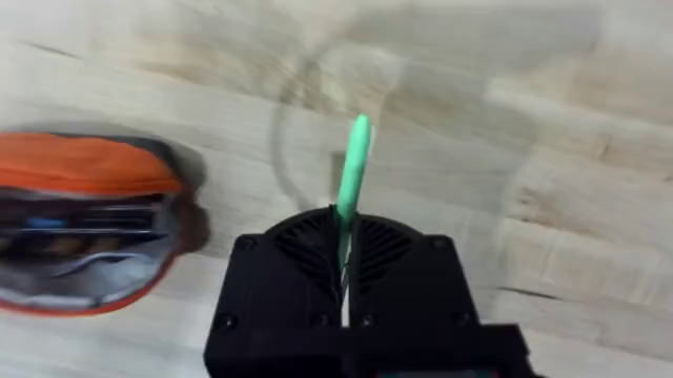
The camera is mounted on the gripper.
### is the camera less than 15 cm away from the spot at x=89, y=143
No

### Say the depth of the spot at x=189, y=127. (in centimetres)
28.4 cm

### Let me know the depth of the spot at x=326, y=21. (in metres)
0.258 m

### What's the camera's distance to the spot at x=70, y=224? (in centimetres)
27.2 cm

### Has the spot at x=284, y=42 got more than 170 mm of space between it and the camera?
Yes

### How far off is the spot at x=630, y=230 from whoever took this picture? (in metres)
0.296 m

